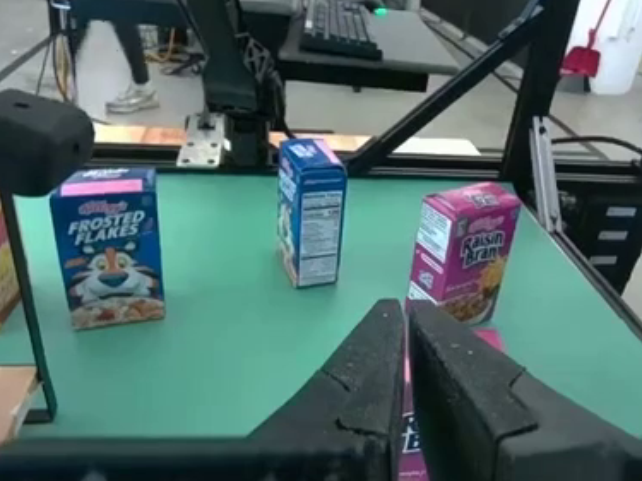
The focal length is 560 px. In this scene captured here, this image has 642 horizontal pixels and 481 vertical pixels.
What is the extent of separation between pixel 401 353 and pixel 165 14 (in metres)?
1.06

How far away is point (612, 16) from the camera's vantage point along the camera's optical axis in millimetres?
3796

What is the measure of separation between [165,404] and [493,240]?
282 millimetres

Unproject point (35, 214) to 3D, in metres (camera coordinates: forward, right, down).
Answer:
(0.594, -0.297, -0.027)

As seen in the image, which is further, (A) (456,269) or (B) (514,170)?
(B) (514,170)

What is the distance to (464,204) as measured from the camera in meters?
0.43

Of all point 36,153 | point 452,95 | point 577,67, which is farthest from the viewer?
point 577,67

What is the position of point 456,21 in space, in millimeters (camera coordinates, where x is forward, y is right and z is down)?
(5441, 1366, -2210)

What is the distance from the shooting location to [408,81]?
107.7 cm

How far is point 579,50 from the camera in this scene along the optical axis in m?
3.94

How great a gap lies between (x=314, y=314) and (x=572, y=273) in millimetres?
291

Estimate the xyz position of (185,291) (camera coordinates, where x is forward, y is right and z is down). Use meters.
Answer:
(0.507, -0.120, 0.046)

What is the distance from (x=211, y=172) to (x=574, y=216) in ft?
1.66

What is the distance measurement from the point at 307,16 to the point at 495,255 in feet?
2.83

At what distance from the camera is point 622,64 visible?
13.097ft

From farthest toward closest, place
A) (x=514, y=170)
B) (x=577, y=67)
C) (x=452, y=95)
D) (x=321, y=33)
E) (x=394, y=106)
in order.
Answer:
(x=577, y=67)
(x=394, y=106)
(x=321, y=33)
(x=514, y=170)
(x=452, y=95)

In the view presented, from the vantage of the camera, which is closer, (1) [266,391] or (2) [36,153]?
(2) [36,153]

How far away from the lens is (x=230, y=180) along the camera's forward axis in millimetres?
691

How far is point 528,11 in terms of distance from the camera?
640mm

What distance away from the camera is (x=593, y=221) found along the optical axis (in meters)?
0.78

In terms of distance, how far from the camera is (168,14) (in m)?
1.00

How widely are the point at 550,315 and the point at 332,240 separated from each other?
218 millimetres

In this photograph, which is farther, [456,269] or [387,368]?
[456,269]
